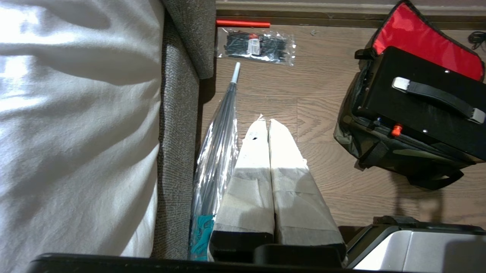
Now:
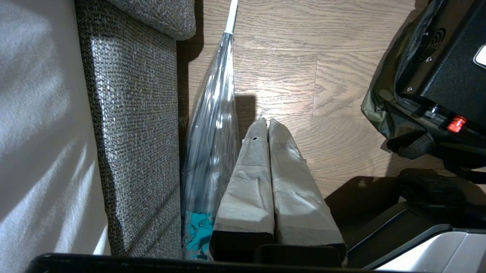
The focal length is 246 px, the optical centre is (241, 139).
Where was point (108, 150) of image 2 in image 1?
[165, 103]
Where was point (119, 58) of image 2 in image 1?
[178, 59]
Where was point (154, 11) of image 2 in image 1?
[197, 43]
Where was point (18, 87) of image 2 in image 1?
[148, 39]
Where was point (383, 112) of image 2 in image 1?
[350, 136]
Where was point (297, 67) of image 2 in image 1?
[283, 107]
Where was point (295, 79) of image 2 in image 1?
[282, 115]
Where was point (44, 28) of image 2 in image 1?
[157, 26]
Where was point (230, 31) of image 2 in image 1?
[234, 81]
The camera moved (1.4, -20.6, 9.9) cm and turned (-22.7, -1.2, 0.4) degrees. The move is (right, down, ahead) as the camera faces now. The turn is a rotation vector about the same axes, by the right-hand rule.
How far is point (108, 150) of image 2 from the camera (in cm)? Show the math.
Same point in image 1: (165, 103)
Lens distortion: small
Corrected for the turn = (165, 103) rotated by (22.7, 1.2, -0.4) degrees = (159, -8)
Disparity in y = -8 − 150 = -158 px
Pixels from centre = -8 − 139 = -147 px
Depth = (focal length × move down − pixels from centre × move ahead) / disparity = (246 × (-20.6) − (-147) × 9.9) / (-158) = (-5067.6 − (-1455.3)) / (-158) = -3612.3 / (-158) = 22.9 cm
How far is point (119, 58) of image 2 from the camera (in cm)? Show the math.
Same point in image 1: (178, 59)
Lens distortion: small
Corrected for the turn = (178, 59) rotated by (22.7, 1.2, -0.4) degrees = (167, -71)
Disparity in y = -71 − 58 = -129 px
Pixels from centre = -71 − 139 = -210 px
Depth = (focal length × move down − pixels from centre × move ahead) / disparity = (246 × (-20.6) − (-210) × 9.9) / (-129) = (-5067.6 − (-2079)) / (-129) = -2988.6 / (-129) = 23.2 cm
